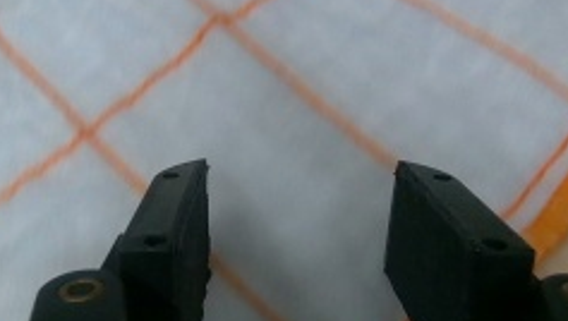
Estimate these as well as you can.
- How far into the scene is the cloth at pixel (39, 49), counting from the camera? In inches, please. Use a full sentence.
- In this image, the depth of the cloth at pixel (39, 49) is roughly 5.3 in.
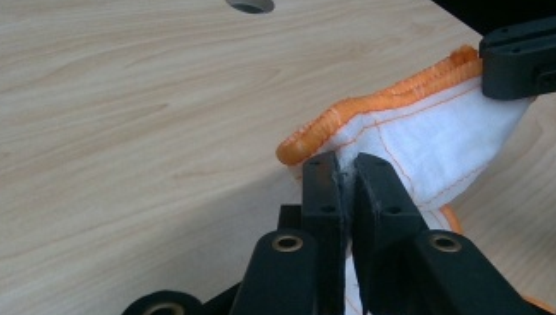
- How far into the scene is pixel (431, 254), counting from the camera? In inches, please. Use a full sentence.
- In this image, the depth of pixel (431, 254) is roughly 2.6 in.
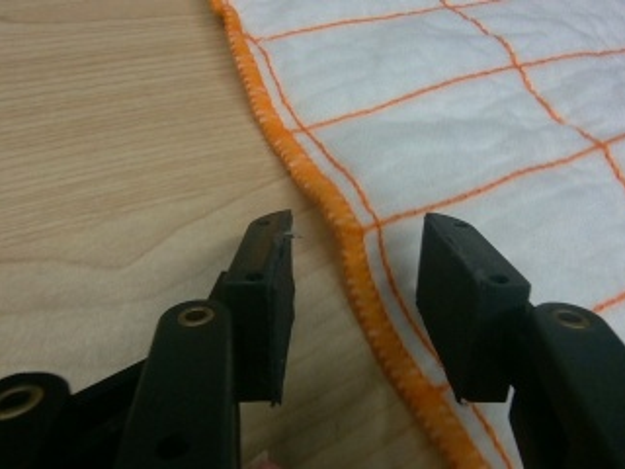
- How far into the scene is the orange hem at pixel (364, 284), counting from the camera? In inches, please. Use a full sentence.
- In this image, the depth of the orange hem at pixel (364, 284) is roughly 4.4 in.
